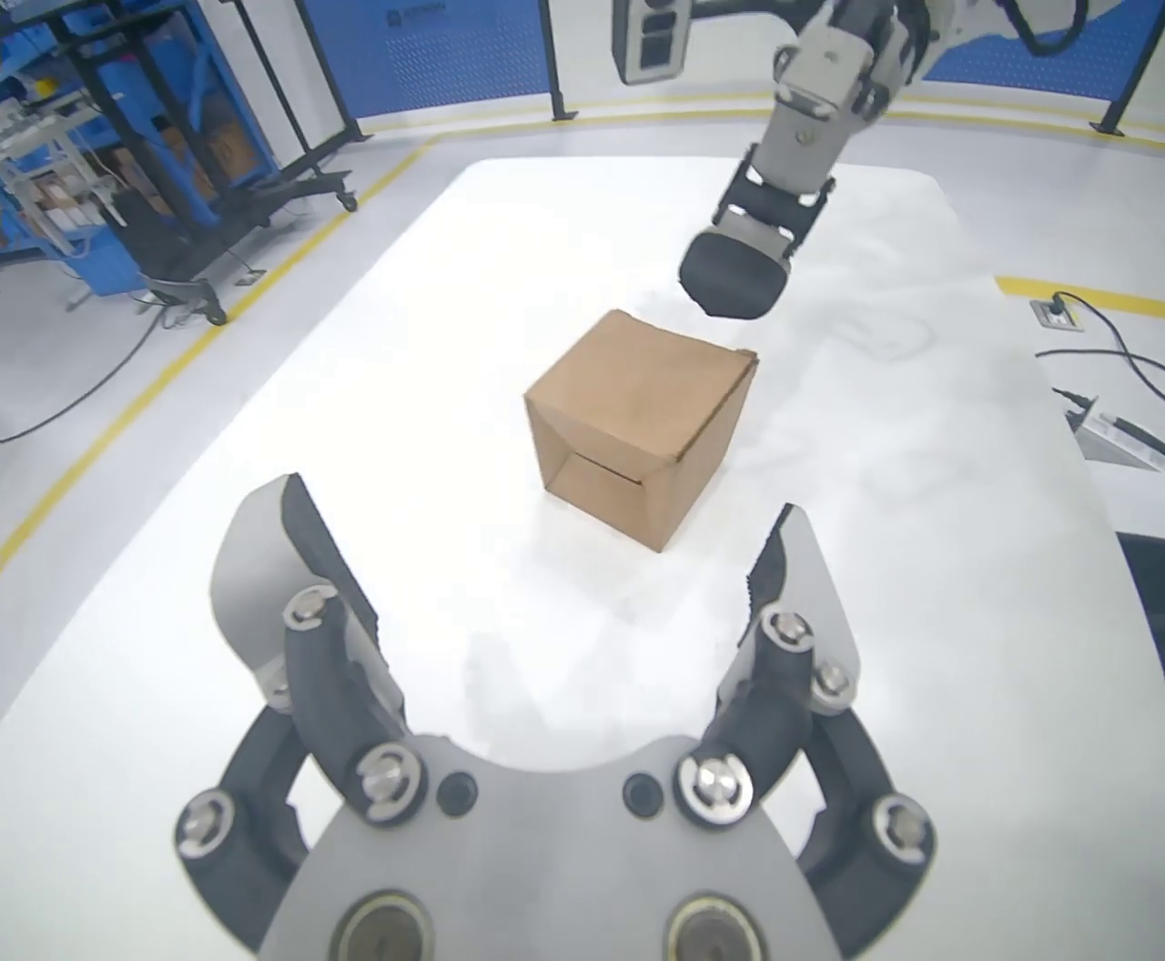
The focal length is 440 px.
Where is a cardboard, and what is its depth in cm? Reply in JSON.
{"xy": [633, 421], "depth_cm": 19.8}
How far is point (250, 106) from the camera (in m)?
2.236
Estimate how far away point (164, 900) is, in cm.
16.8
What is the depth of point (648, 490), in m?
0.208
